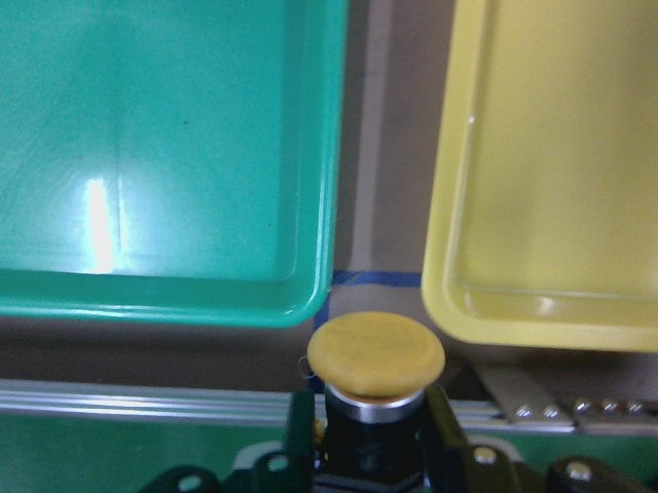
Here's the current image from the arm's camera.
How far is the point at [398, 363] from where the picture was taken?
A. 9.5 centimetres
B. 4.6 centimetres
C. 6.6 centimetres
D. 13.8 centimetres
D.
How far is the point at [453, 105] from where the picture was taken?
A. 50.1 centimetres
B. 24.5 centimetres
B.
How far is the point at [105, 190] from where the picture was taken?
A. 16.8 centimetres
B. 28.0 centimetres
B.
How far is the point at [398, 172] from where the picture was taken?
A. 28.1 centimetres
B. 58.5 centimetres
A.
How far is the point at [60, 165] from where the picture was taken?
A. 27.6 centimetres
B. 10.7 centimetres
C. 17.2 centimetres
A.
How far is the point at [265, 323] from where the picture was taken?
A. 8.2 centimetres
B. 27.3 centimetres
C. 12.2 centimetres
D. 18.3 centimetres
B.
